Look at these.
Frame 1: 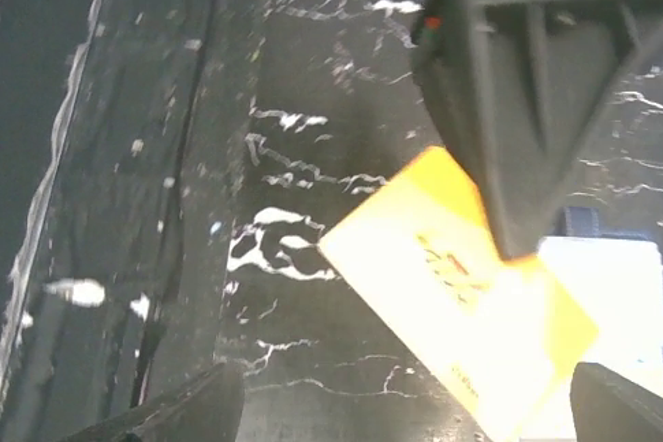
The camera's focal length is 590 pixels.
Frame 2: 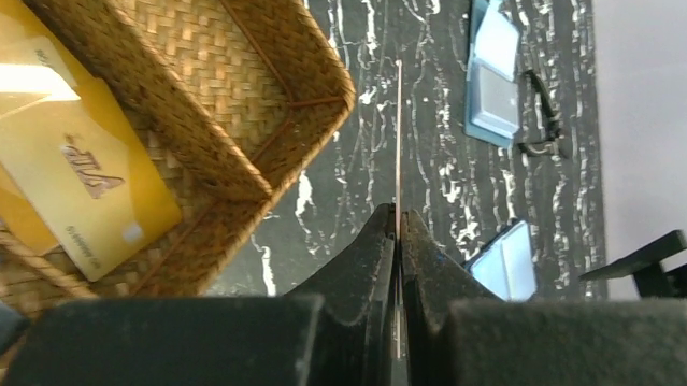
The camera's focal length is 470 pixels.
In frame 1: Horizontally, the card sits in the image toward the right.
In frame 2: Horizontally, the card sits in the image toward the left.
